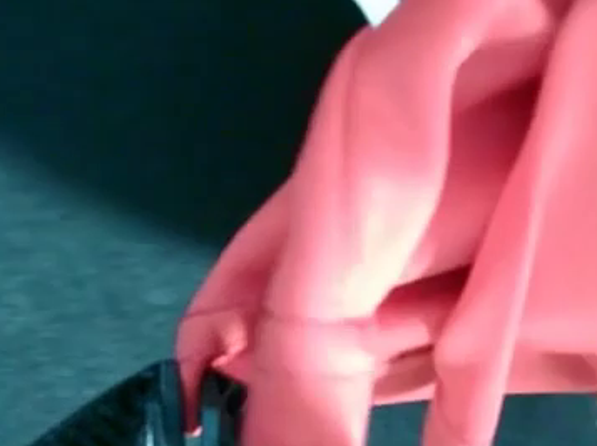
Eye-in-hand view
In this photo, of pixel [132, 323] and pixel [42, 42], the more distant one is pixel [132, 323].
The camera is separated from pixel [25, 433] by 18.0 cm.
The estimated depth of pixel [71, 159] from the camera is 15.0 cm.
